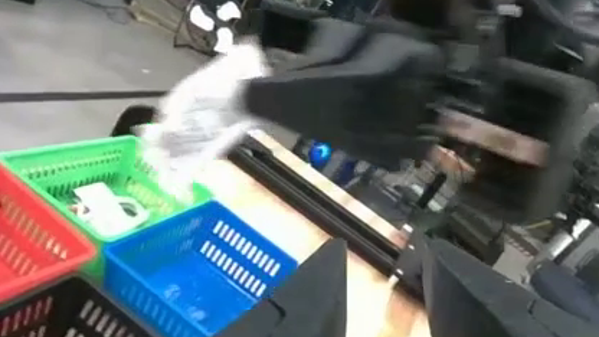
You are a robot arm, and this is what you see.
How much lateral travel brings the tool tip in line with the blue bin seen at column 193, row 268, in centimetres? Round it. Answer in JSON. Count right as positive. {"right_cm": -16}
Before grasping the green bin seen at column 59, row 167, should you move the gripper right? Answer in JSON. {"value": false}
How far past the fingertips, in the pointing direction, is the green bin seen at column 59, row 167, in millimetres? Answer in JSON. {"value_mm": 283}
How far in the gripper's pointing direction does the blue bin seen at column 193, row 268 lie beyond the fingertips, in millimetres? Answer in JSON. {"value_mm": 293}
